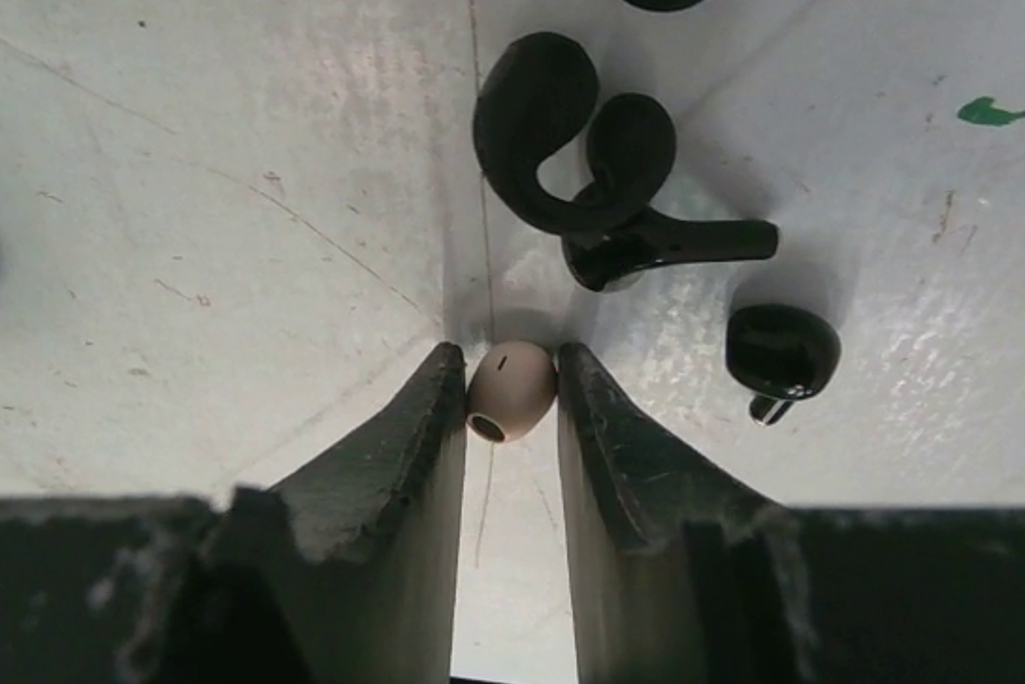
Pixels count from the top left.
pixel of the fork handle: Not in view.
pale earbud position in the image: <511, 392>
